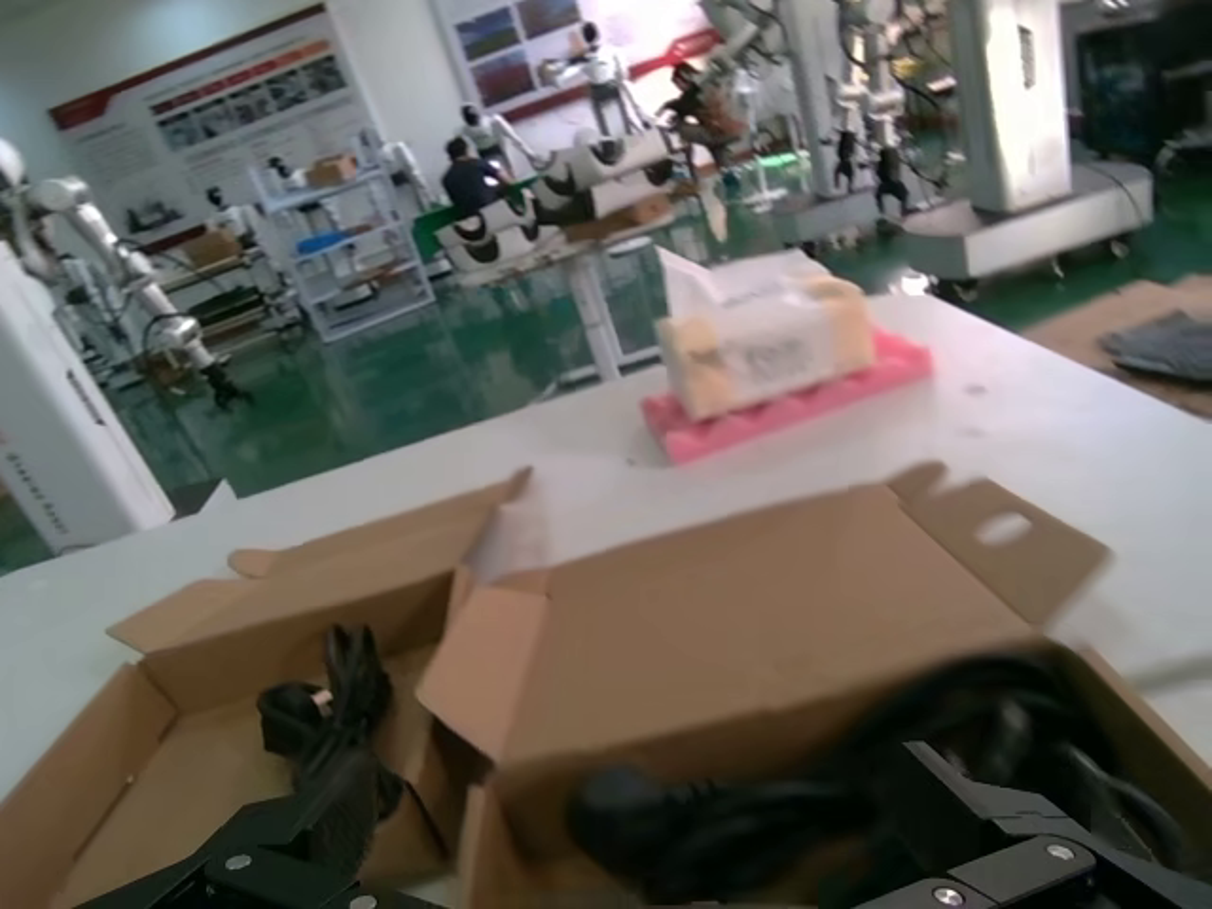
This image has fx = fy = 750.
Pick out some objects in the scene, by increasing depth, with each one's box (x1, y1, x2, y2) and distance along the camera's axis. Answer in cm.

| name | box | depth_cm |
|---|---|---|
| coiled black cable | [566, 655, 1184, 905] | 26.4 |
| open cardboard box | [419, 466, 1212, 909] | 34.8 |
| open cardboard box | [0, 472, 528, 909] | 47.5 |
| tissue pack | [657, 250, 877, 420] | 57.0 |
| pink foam tray | [642, 330, 934, 464] | 59.4 |
| dark folded cloth | [1098, 311, 1212, 384] | 122.1 |
| open cardboard box | [307, 153, 358, 189] | 554.7 |
| white metal shelf cart | [252, 167, 436, 343] | 566.8 |
| open cardboard box | [182, 229, 244, 269] | 580.6 |

